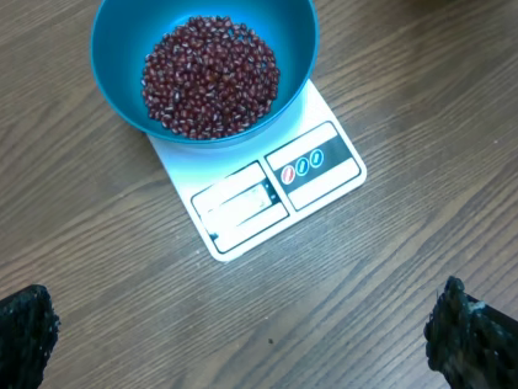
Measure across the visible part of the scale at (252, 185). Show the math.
Actual span ~ 15.2 cm
Edges: (183, 202), (335, 117)
Apparent span = sqrt((335 - 183)**2 + (202 - 117)**2) = 174 px
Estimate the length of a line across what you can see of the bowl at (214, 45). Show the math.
Actual span ~ 16.5 cm
Edges: (91, 45), (318, 45)
Apparent span = 318 - 91 = 227 px
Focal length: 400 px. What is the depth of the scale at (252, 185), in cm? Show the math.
Depth = focal length * actual span / apparent span = 400 * 15.2 / 174 = 34.9 cm
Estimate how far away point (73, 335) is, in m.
0.334
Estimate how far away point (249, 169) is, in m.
0.345
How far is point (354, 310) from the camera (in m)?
0.328
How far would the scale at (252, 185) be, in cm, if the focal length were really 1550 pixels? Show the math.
Depth = focal length * actual span / apparent span = 1550 * 15.2 / 174 = 135.4 cm
